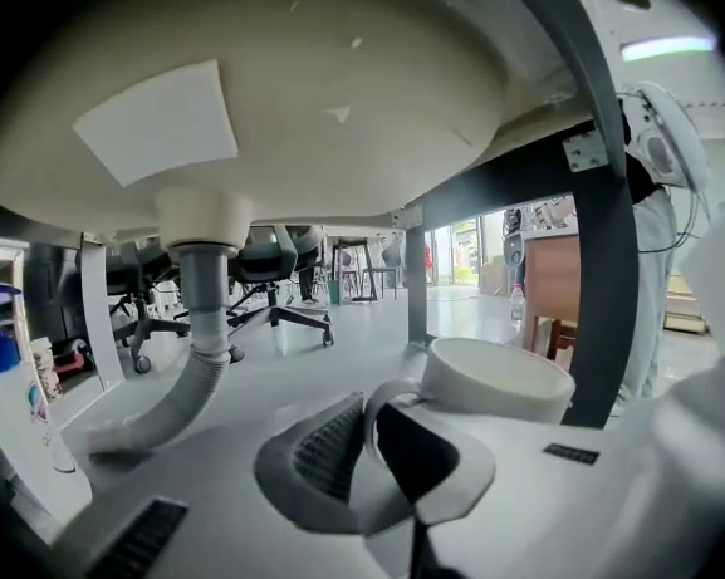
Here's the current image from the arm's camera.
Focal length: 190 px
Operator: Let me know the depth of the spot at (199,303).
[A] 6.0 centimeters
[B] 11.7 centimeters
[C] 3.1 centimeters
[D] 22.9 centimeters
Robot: [B]
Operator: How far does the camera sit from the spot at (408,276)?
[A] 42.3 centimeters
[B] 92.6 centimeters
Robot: [A]
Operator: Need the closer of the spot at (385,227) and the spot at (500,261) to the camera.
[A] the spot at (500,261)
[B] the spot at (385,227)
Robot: [B]
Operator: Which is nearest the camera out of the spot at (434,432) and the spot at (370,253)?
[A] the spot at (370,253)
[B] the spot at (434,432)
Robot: [B]
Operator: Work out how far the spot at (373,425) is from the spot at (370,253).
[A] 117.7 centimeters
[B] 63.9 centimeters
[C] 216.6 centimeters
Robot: [C]
